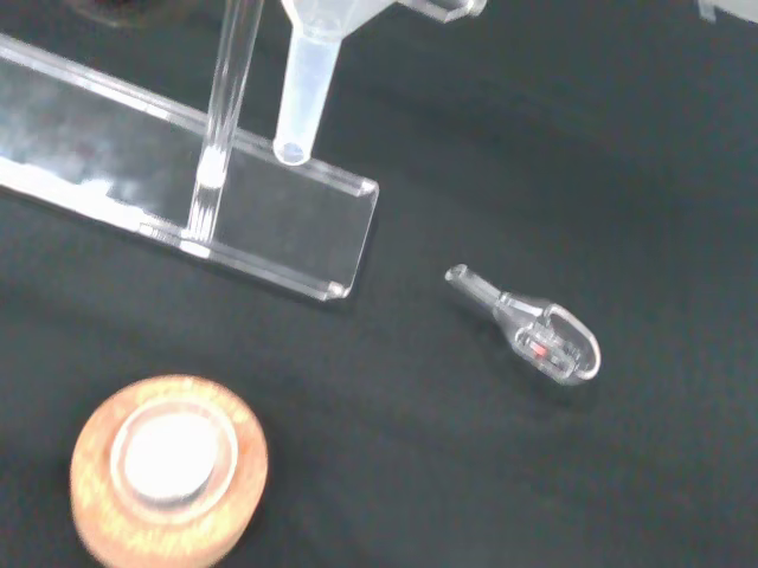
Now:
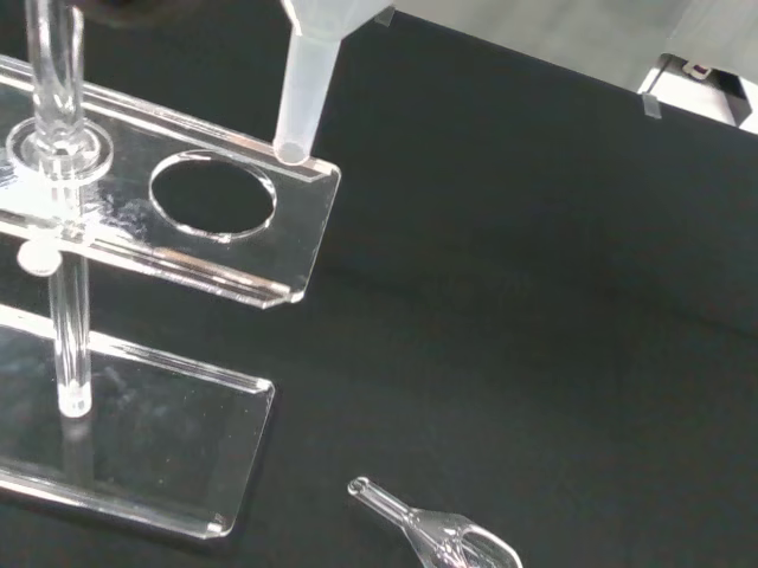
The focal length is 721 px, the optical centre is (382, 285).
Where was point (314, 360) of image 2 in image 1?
[409, 176]
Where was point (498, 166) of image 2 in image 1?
[567, 39]
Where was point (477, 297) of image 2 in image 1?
[552, 145]
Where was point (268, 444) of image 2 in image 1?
[373, 235]
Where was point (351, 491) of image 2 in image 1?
[448, 278]
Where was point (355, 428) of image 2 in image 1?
[448, 234]
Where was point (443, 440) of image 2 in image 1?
[524, 254]
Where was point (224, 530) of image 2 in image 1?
[343, 291]
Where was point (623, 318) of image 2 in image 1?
[682, 180]
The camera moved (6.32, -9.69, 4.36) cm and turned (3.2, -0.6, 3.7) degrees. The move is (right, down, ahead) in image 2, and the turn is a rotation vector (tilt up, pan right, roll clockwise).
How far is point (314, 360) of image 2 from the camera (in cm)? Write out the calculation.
In image 1: (409, 176)
Lens distortion: small
Corrected for the turn = (409, 176) rotated by (-3.2, 0.6, -3.7) degrees = (411, 215)
Parallax in y = 215 − 360 = -145 px
Pixels from centre = 215 − 285 = -70 px
Depth = (focal length × move down − pixels from centre × move ahead) ÷ parallax = (721 × (-9.69) − (-70) × 4.36) ÷ (-145) = (-6986.49 − (-305.2)) ÷ (-145) = -6681.29 ÷ (-145) = 46.1 cm
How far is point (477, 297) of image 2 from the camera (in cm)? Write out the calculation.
In image 1: (552, 145)
Lens distortion: small
Corrected for the turn = (552, 145) rotated by (-3.2, 0.6, -3.7) degrees = (550, 175)
Parallax in y = 175 − 297 = -122 px
Pixels from centre = 175 − 285 = -110 px
Depth = (focal length × move down − pixels from centre × move ahead) ÷ parallax = (721 × (-9.69) − (-110) × 4.36) ÷ (-122) = (-6986.49 − (-479.6)) ÷ (-122) = -6506.89 ÷ (-122) = 53.3 cm
